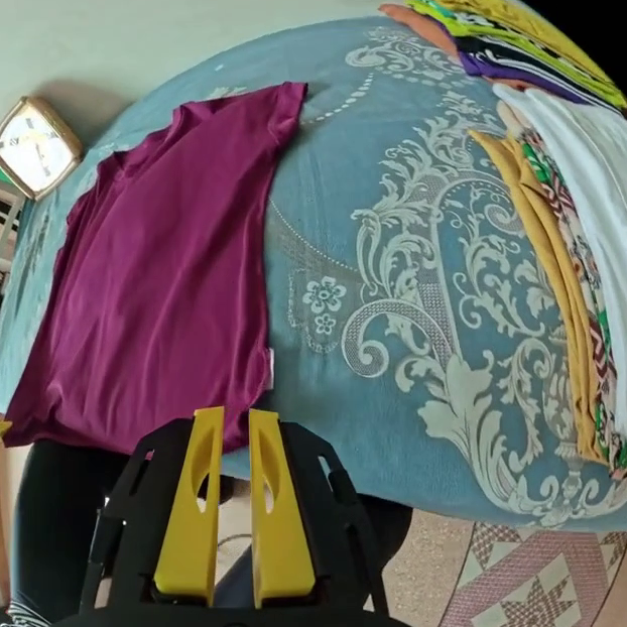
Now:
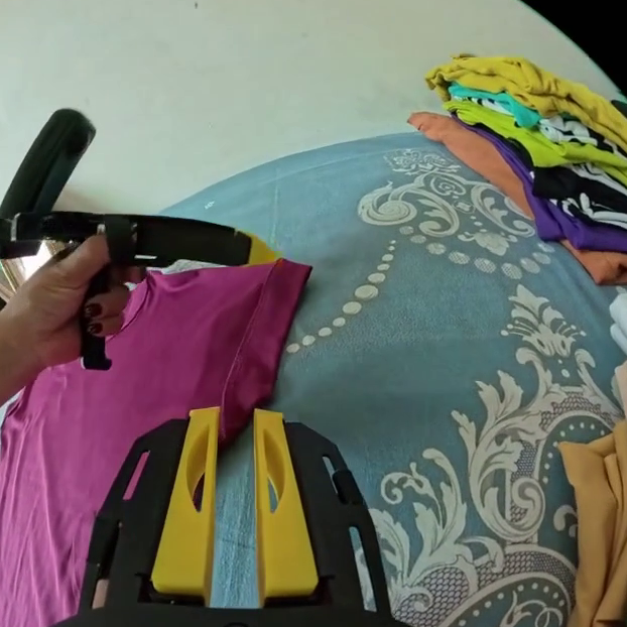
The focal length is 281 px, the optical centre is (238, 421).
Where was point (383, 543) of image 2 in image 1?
[392, 170]
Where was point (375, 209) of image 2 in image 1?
[357, 59]
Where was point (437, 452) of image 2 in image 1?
[408, 141]
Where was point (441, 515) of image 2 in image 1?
[417, 159]
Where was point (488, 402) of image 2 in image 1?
[430, 126]
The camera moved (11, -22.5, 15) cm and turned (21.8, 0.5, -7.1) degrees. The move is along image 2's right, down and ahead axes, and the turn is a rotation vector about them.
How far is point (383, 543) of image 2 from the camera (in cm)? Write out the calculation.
In image 1: (392, 170)
Lens distortion: too large to triangulate
Estimated depth: about 14.1 cm
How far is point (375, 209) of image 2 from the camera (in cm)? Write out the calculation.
In image 1: (357, 59)
Lens distortion: too large to triangulate
Estimated depth: about 26.2 cm
